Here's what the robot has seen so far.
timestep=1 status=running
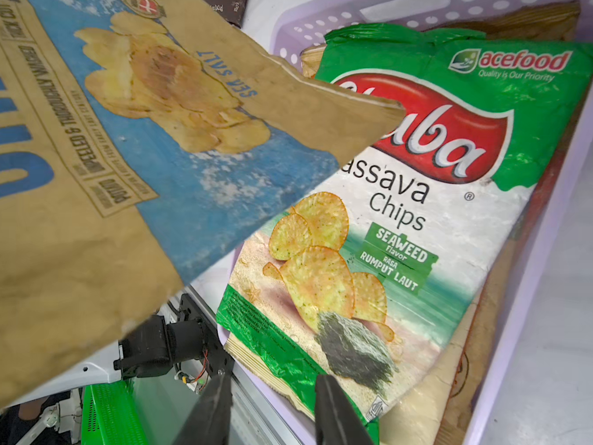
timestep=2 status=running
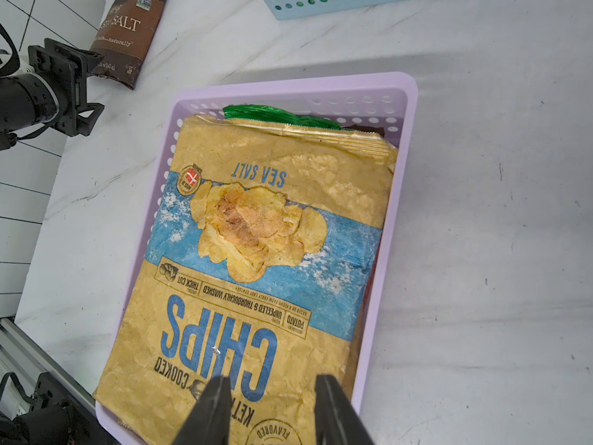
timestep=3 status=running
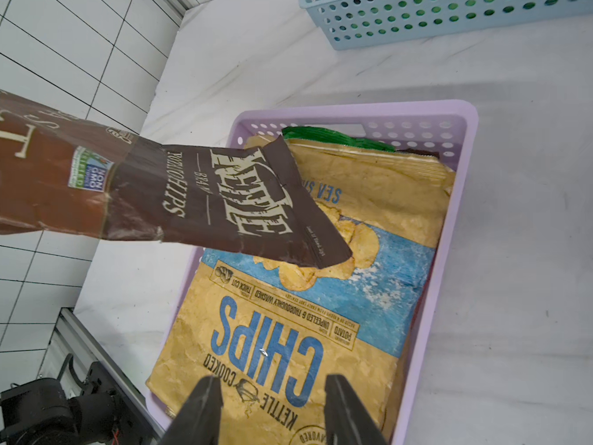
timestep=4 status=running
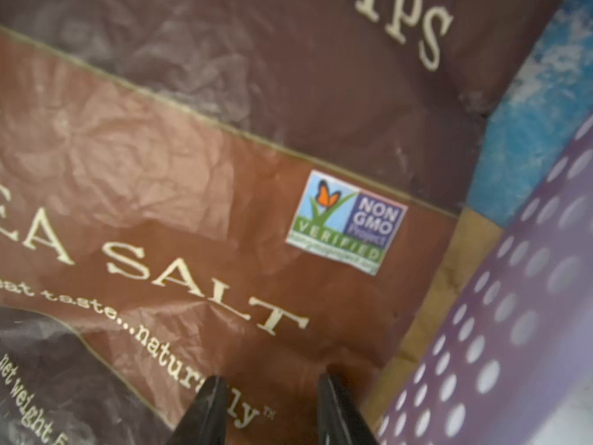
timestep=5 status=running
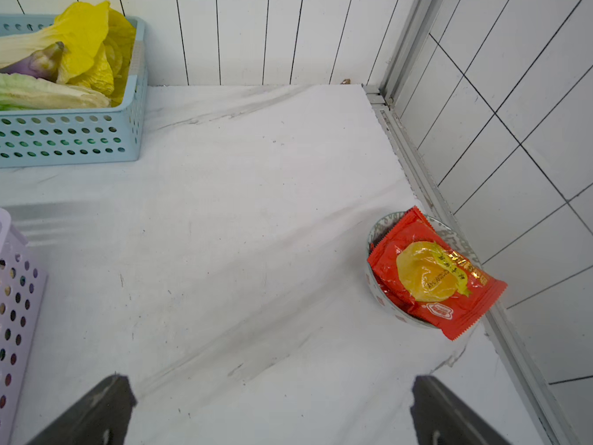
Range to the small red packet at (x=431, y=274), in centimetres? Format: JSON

{"value_cm": 28.6}

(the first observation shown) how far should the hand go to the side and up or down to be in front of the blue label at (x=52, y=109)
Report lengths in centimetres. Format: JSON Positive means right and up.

{"right_cm": -7.7, "up_cm": 7.5}

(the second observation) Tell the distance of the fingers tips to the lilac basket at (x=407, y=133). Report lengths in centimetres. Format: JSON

{"value_cm": 18.4}

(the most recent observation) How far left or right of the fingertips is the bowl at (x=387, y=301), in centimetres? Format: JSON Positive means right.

{"right_cm": 10.5}

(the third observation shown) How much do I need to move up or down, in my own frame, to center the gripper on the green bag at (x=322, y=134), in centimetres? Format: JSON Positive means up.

{"up_cm": 2.8}

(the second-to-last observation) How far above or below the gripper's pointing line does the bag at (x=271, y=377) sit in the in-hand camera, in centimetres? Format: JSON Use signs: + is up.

{"up_cm": 0.7}

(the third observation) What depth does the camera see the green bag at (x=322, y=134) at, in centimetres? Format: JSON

{"value_cm": 30.6}

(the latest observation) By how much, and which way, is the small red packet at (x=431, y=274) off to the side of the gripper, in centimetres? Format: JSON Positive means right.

{"right_cm": 15.3}

